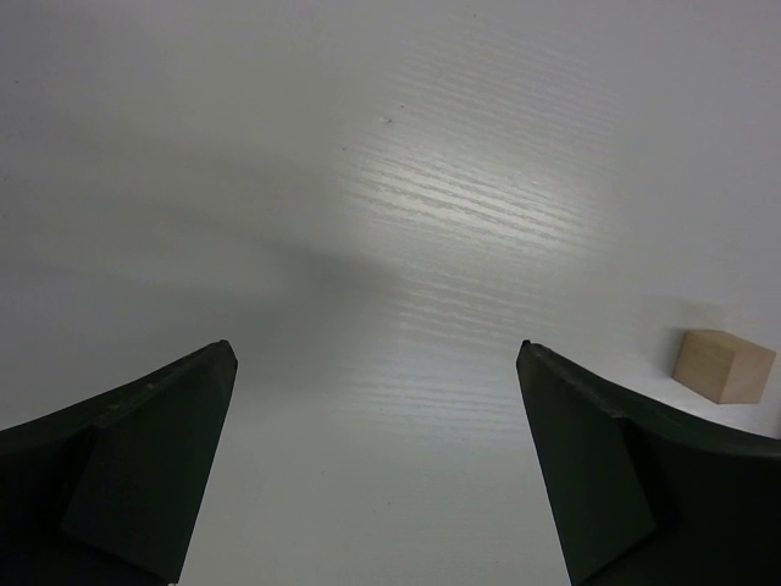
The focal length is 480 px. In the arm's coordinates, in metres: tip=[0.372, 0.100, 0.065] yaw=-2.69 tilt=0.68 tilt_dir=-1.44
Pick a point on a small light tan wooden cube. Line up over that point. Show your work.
Small light tan wooden cube: at (723, 366)
Where the gripper would land: (345, 307)
Gap right in the image ≈ 0.187 m
Gap up in the image ≈ -0.040 m
Image right, in the arm's axes = (cos(yaw), sin(yaw)) = (cos(-2.69), sin(-2.69)) = (-0.900, -0.436)
Image up, in the arm's axes = (-sin(yaw), cos(yaw)) = (0.436, -0.900)
Move = gap right · image right + gap up · image up = 0.187 · (-0.900, -0.436) + (-0.040) · (0.436, -0.900) = (-0.186, -0.046) m
New position = tip + move = (0.372, 0.100) + (-0.186, -0.046) = (0.186, 0.054) m
Distance to move = √((-0.186)² + (-0.046)²) = 0.192 m
Already lined up (within 0.02 m)? 0.192 ≥ 0.02, so no
